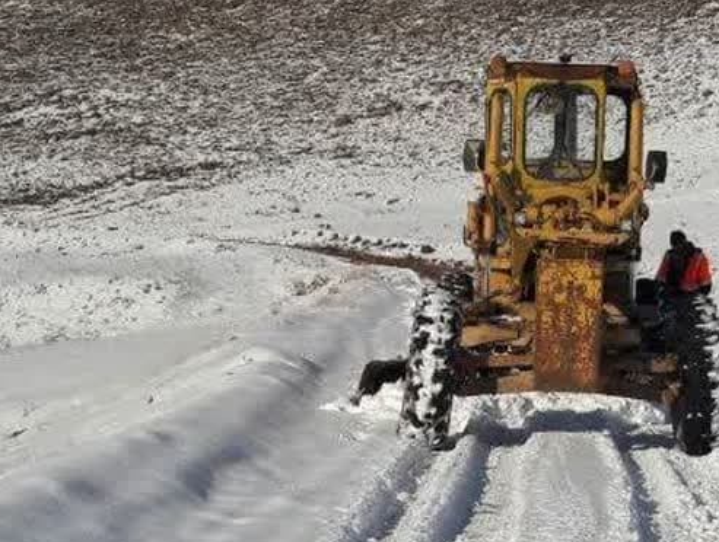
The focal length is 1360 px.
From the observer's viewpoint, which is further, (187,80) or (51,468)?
(187,80)

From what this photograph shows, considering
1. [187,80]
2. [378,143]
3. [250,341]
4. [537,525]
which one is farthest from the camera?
[187,80]

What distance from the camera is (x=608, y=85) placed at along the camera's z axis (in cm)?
1053

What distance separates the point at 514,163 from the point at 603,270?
1.34m

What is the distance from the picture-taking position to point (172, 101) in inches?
1844

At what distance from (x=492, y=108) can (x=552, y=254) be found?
1.58 meters

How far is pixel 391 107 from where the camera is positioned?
44.0 meters

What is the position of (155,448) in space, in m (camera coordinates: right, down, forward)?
(-1.26, 1.09, 8.67)

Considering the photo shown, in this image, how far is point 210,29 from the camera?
53.9 m

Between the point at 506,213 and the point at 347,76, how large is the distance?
38.0m

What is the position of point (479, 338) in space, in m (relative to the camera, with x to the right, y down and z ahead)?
(0.90, 0.51, 10.23)

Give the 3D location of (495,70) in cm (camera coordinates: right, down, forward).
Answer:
(107, -159, 1070)

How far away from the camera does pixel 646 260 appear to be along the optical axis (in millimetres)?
26503

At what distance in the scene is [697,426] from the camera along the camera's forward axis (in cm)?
962

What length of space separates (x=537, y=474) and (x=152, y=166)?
32699 mm

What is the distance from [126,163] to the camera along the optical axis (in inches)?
1617

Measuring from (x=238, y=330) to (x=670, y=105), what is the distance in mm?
25039

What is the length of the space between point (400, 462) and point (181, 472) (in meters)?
1.66

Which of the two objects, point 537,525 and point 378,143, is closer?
point 537,525

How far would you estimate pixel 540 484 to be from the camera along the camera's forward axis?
28.7 ft

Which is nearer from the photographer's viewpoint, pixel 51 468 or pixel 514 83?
pixel 51 468

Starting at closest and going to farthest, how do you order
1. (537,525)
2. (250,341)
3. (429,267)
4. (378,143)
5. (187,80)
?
(537,525) < (250,341) < (429,267) < (378,143) < (187,80)

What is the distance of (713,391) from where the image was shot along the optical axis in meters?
9.54
